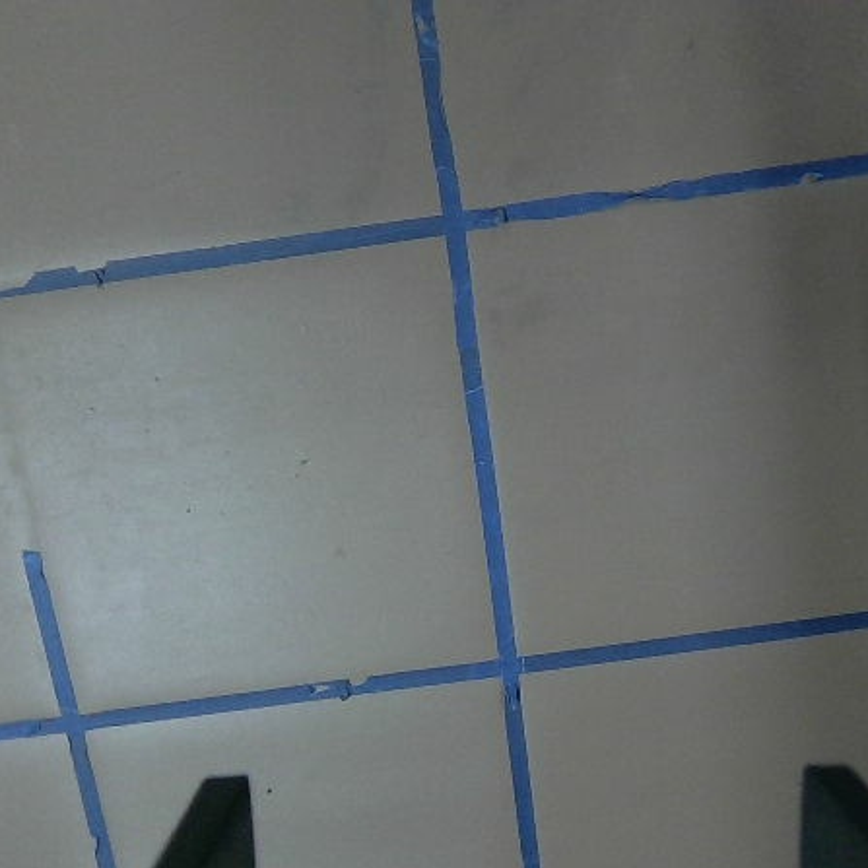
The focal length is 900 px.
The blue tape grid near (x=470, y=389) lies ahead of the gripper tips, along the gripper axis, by 12.5 in.
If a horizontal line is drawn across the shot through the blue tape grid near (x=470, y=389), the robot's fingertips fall below it.
